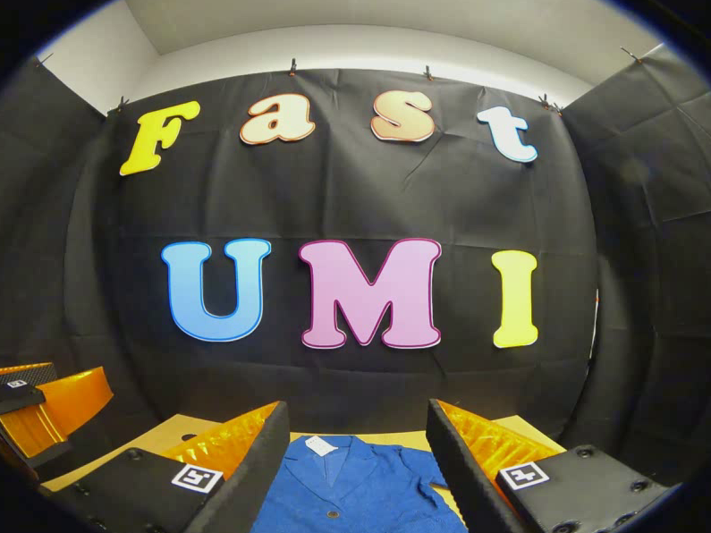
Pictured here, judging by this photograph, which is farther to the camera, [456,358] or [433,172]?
[433,172]

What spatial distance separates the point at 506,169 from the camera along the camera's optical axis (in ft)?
2.722

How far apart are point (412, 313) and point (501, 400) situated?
446 millimetres

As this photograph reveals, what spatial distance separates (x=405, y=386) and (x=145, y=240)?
2.932 ft

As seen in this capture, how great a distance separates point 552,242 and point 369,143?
0.693 meters

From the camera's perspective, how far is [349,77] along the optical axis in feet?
2.830

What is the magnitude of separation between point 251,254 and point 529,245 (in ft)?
2.698

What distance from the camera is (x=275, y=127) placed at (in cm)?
79.4

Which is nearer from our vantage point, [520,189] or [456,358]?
[456,358]

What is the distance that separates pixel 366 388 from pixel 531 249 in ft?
2.255

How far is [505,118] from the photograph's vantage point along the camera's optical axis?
2.903 ft

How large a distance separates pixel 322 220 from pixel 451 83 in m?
0.883

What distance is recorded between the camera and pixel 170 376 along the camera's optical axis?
2.183 feet

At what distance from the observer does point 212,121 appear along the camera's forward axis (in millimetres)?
765

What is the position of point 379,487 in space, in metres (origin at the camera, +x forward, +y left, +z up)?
(0.419, -0.053, -0.513)

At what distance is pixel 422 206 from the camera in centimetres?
77.5

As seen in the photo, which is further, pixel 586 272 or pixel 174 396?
pixel 586 272

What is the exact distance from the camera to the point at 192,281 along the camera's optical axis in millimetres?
693

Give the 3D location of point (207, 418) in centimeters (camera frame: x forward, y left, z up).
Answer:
(67.7, 45.3, -52.1)

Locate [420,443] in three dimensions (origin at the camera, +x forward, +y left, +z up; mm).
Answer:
(637, -185, -549)

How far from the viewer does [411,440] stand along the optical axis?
654mm
